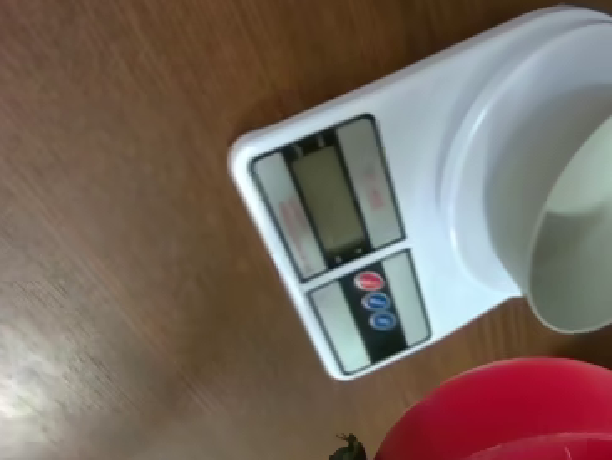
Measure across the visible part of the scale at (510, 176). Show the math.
Physical size ≈ 13.6 cm
Opposite edges: (441, 52), (560, 330)
Apparent size = √((560 - 441)² + (330 - 52)²) = 302 px
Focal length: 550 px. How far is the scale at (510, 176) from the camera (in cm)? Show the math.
Distance = focal length × physical size / apparent size = 550 × 13.6 / 302 = 24.8 cm
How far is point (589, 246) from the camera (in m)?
0.295
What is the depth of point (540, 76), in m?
0.234
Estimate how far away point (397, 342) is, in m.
0.308
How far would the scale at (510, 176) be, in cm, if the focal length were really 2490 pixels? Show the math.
Distance = focal length × physical size / apparent size = 2490 × 13.6 / 302 = 112.1 cm
